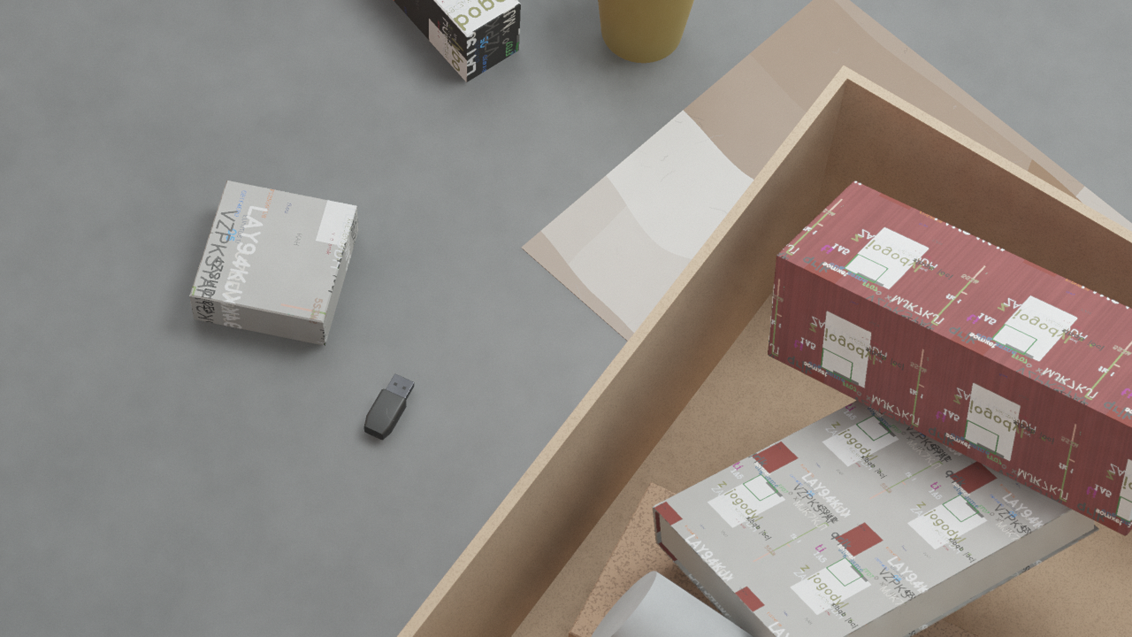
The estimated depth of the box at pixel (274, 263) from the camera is 4.5 ft.
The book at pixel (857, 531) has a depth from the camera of 3.9 ft.
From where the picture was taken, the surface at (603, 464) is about 4.2 ft away.
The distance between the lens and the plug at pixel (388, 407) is 4.5 ft.
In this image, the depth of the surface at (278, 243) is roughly 4.6 ft.
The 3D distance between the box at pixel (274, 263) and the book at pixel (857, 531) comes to 1.2 ft.
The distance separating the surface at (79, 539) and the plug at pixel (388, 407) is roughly 0.6 ft.
